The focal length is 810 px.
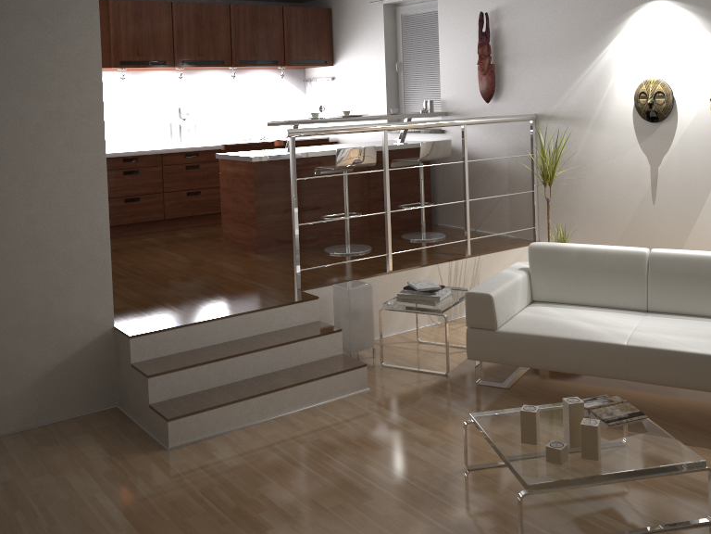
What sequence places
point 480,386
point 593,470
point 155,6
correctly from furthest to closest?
point 155,6
point 480,386
point 593,470

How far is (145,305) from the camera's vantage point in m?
5.18

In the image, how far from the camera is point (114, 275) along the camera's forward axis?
6.08 meters

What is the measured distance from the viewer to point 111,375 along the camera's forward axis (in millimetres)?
4784

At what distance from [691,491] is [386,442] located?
55.0 inches

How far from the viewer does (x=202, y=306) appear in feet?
16.7

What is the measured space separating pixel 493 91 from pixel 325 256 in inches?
78.8

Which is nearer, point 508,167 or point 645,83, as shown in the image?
point 645,83

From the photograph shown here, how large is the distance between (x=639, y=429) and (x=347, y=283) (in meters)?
2.30

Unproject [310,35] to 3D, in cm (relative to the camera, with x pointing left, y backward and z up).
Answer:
(49, -851, 248)

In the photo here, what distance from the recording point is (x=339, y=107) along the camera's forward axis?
8780mm

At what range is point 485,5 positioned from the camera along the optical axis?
6.70m

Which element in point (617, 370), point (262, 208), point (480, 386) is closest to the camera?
point (617, 370)

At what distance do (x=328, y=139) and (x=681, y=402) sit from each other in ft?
17.5

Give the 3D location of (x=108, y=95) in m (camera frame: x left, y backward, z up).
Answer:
(2.48, -8.03, 1.71)

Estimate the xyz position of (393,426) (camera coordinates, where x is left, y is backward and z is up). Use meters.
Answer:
(-0.20, -4.36, -0.80)

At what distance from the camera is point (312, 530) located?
3.43 metres

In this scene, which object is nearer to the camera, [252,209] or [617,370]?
[617,370]

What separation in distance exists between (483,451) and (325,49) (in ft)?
18.7

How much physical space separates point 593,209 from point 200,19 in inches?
167

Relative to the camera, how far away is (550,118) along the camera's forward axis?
6.34 meters

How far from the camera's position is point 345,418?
14.8 feet

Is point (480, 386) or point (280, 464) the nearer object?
point (280, 464)
